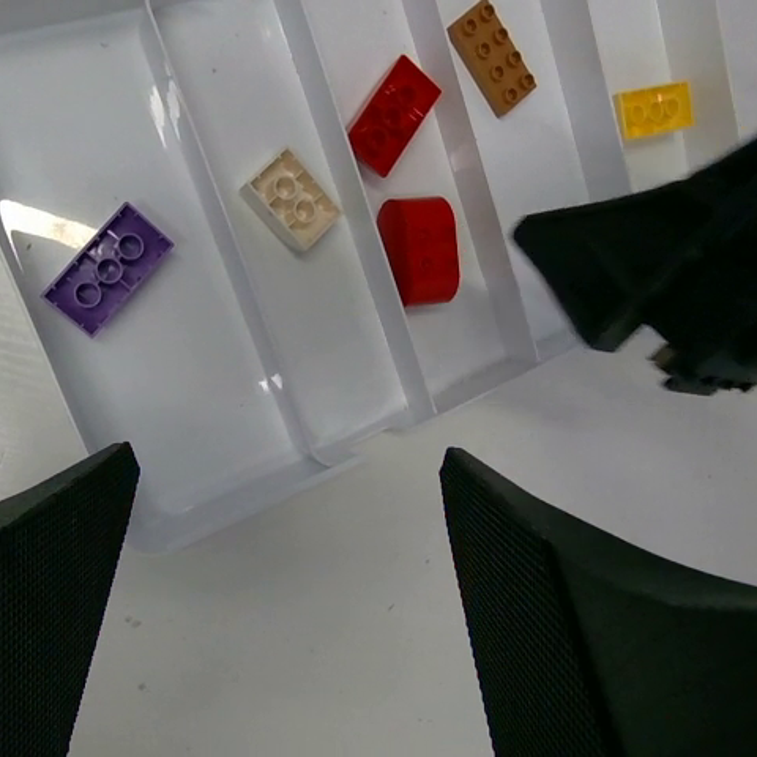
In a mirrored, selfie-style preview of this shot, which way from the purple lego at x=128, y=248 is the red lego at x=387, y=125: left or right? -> Left
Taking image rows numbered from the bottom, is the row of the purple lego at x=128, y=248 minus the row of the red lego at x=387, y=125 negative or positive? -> Negative
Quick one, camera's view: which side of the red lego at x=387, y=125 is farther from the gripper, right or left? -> Right
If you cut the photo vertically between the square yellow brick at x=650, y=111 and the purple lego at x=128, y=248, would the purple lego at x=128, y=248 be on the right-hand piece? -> No
